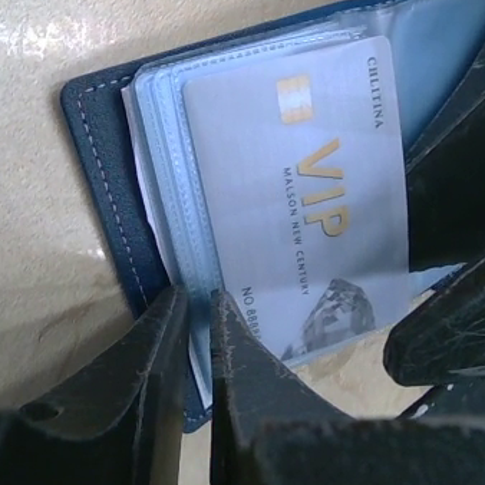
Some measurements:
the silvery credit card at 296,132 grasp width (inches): 2.1
